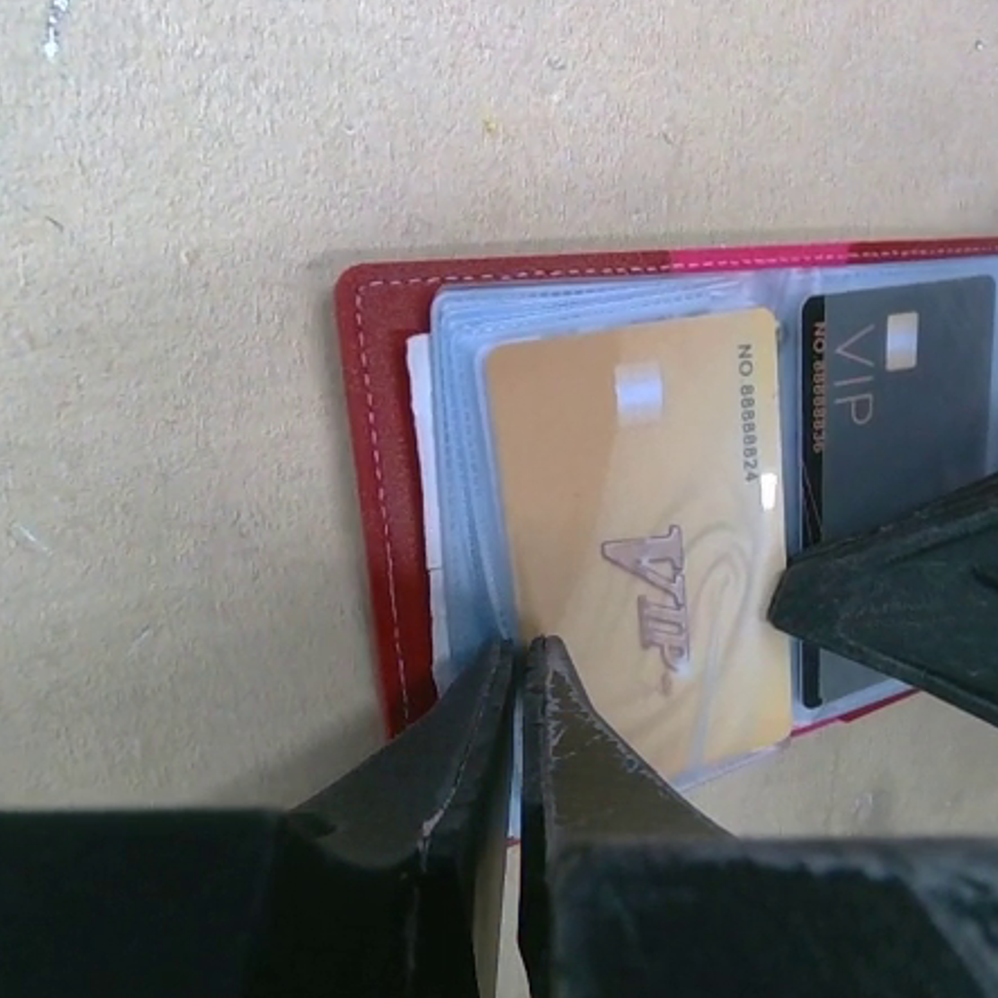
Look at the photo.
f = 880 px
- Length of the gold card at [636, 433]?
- My estimate is 3 in.
